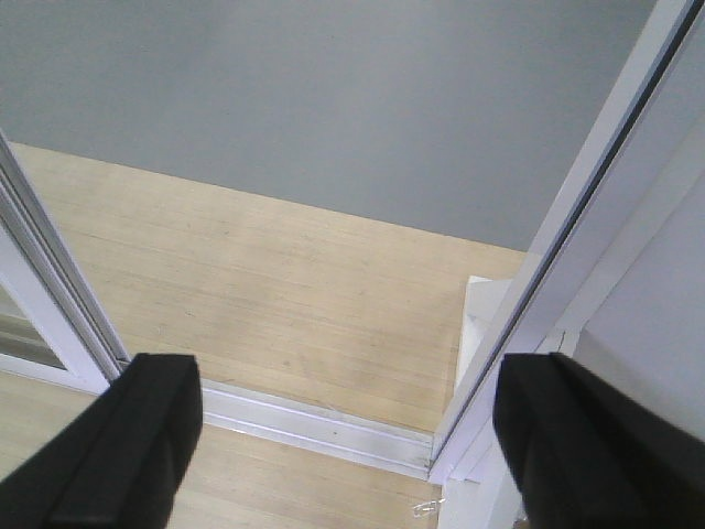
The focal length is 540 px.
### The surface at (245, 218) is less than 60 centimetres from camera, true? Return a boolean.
false

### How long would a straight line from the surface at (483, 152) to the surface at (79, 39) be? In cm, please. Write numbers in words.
one hundred forty centimetres

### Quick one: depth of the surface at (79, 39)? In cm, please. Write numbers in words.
one hundred eighty-eight centimetres

